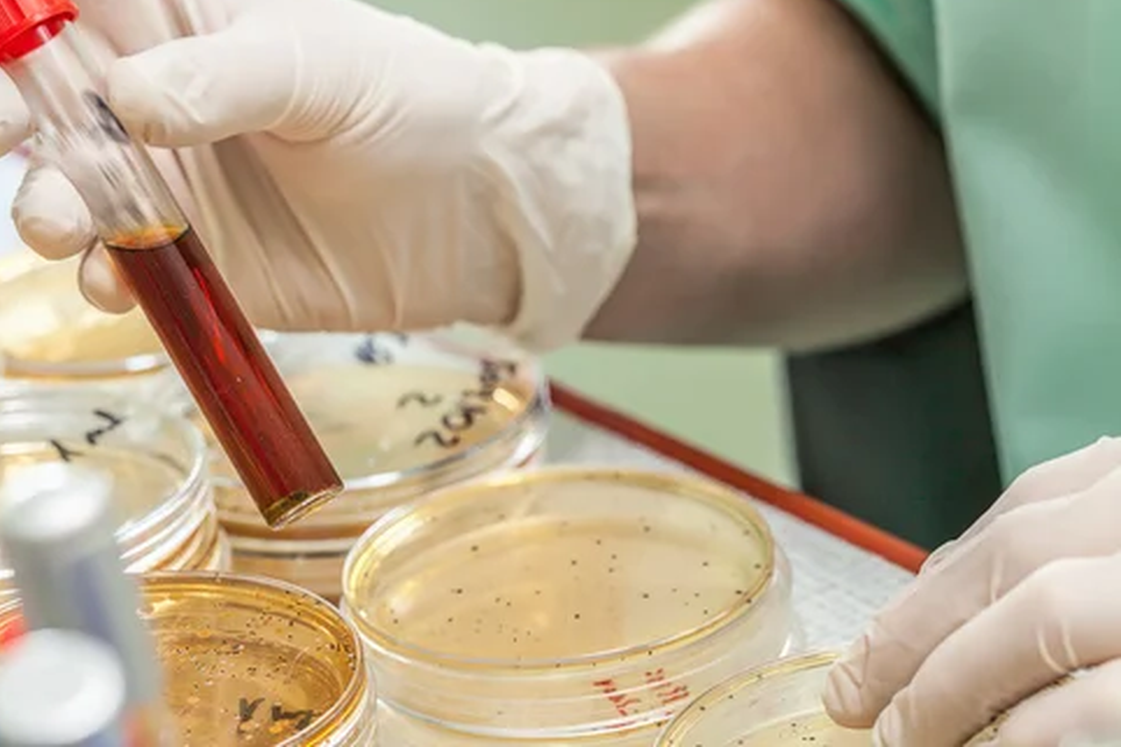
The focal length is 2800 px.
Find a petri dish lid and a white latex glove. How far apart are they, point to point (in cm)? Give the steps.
Petri dish lid: pixel (559, 571), depth ≈ 63.9 cm
White latex glove: pixel (312, 133), depth ≈ 66.4 cm
Gap across the image ≈ 11.6 cm
Depth gap = 66.4 - 63.9 = 2.5 cm
Straight-line distance = √(gap across the image² + depth gap²) = √(11.6² + 2.5²) = 11.9 cm
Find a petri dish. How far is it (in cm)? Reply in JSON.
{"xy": [29, 438], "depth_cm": 69.0}
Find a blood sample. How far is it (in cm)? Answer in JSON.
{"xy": [124, 196], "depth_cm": 59.8}
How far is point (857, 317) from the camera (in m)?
0.865
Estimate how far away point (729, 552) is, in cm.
63.4
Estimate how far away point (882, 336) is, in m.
0.891
